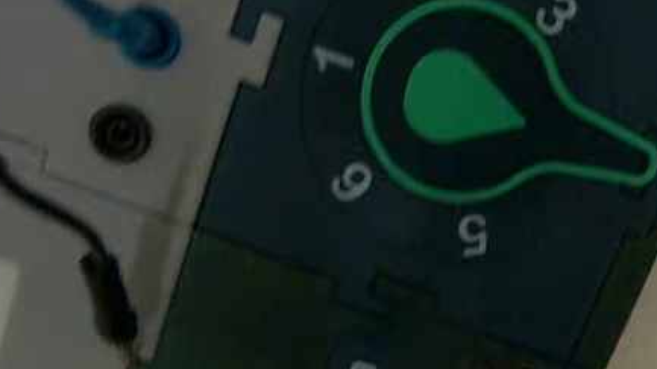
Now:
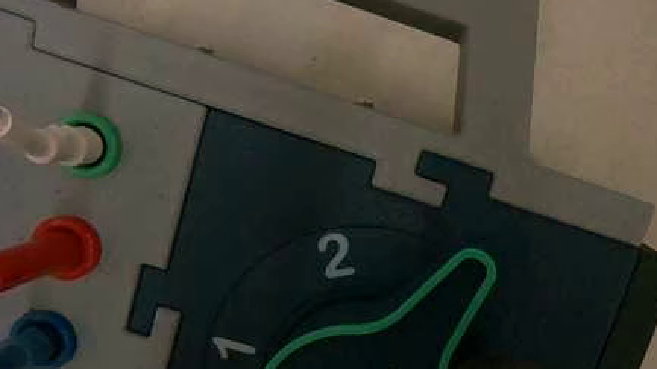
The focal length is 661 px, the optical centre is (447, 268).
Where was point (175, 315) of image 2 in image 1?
[278, 21]
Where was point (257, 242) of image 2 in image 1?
out of view
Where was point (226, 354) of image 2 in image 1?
[325, 67]
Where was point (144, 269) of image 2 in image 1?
out of view
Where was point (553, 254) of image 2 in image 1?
out of view
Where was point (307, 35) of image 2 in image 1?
out of view
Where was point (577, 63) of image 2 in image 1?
out of view
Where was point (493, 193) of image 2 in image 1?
out of view
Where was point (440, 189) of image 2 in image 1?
out of view
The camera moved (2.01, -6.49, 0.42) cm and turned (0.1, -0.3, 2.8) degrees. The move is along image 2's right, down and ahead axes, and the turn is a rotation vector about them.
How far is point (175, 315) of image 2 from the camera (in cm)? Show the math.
In image 1: (278, 21)
Lens distortion: small
Corrected for the turn = (278, 21) rotated by (-0.1, 0.3, -2.8) degrees = (270, 31)
Disparity in y = 31 - 315 = -284 px
Pixels from centre = 31 - 268 = -237 px
Depth = (focal length * move down - pixels from centre * move ahead) / disparity = (661 * (-6.49) - (-237) * 0.42) / (-284) = (-4289.89 - (-99.54)) / (-284) = -4190.35 / (-284) = 14.8 cm
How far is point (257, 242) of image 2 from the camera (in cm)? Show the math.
In image 1: out of view, so can't triangulate
Depth ~ 14.4 cm
